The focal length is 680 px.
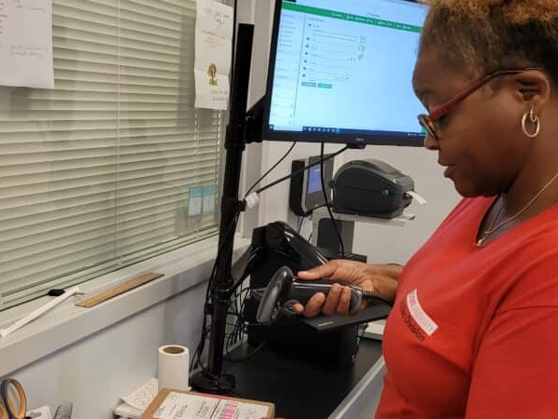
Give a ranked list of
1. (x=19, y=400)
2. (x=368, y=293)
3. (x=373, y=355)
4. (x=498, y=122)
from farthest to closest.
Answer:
(x=373, y=355), (x=368, y=293), (x=19, y=400), (x=498, y=122)

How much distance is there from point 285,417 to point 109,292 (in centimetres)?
46

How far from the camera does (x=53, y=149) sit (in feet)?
4.61

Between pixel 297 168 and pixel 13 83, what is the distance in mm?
1164

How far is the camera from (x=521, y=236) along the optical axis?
0.80m

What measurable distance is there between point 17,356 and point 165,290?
496 millimetres

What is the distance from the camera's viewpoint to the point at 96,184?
5.05 ft

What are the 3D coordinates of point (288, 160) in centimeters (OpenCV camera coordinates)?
(3, -16, 225)

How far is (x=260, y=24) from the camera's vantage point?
81.0 inches

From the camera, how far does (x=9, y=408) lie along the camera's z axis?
1.12 meters

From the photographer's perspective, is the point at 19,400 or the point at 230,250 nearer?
the point at 19,400

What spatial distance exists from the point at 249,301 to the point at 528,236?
104cm

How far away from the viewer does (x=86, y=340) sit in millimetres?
1355

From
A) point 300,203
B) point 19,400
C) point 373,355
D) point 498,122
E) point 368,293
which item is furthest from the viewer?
point 300,203

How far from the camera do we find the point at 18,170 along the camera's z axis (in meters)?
1.31

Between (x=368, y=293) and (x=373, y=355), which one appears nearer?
(x=368, y=293)

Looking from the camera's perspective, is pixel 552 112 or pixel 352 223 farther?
pixel 352 223

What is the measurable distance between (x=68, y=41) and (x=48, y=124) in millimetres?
176

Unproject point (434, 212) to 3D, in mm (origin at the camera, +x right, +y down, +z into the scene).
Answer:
(632, 17, 2838)

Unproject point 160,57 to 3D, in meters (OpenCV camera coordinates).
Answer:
(-0.30, -0.38, 1.74)

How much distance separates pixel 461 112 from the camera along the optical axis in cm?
84

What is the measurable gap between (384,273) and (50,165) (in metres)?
0.74

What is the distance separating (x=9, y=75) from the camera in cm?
118
